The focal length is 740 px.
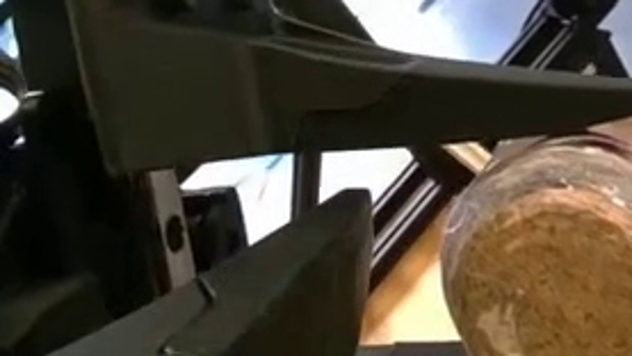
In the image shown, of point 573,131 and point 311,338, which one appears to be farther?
point 573,131

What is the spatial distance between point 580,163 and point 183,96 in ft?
0.18

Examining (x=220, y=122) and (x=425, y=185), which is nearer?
(x=220, y=122)

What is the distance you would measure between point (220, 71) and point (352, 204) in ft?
0.10

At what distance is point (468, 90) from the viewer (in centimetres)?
11.1

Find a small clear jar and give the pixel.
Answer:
[578,279]

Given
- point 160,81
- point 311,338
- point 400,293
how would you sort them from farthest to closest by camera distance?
point 400,293, point 160,81, point 311,338

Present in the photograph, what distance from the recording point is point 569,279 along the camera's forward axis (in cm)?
8.8

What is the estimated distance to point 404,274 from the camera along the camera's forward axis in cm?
70.7

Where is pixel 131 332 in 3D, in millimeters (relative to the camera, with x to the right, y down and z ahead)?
(-15, 13, 71)

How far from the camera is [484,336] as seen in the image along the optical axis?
9.5 cm

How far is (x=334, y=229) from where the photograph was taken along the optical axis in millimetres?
93

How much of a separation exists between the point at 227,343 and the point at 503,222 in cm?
4.0

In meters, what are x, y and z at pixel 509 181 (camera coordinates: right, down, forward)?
(0.026, 0.001, 0.096)

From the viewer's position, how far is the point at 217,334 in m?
0.07

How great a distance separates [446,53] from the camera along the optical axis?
8.659ft

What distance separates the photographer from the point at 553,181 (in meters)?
0.09

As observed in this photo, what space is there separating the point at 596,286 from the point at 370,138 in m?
0.04
